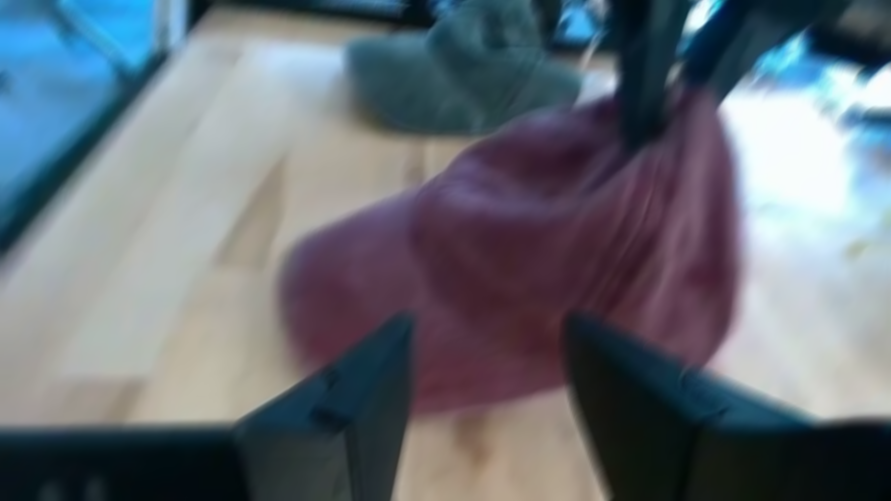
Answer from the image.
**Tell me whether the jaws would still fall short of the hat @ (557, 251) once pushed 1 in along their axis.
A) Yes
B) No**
A) Yes

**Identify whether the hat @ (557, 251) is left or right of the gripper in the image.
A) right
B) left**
A) right

